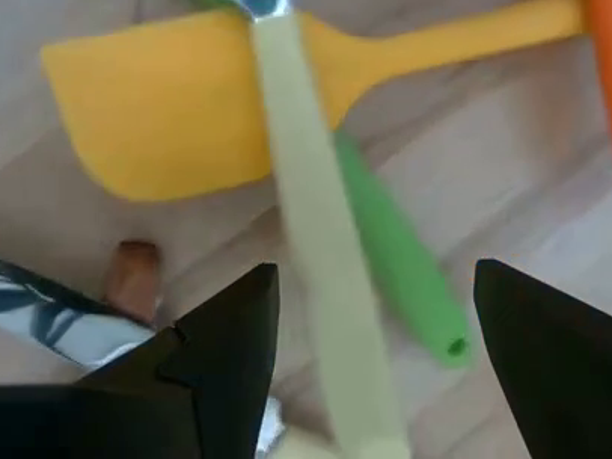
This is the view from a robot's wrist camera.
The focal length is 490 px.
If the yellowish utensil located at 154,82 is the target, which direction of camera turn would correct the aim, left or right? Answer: Left
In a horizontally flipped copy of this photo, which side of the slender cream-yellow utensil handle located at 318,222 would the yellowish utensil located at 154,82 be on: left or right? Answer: Right
